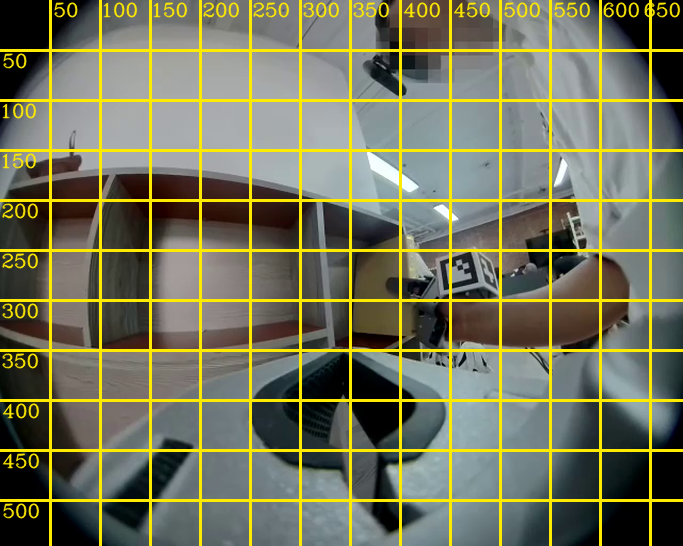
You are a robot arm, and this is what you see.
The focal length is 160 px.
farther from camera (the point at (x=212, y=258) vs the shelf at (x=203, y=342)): The point at (x=212, y=258)
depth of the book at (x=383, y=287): 14.5 inches
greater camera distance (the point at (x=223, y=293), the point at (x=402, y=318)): The point at (x=402, y=318)
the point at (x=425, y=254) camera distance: 183.6 inches
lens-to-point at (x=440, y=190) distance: 109.1 inches
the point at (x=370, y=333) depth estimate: 14.2 inches
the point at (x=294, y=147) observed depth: 15.8 inches
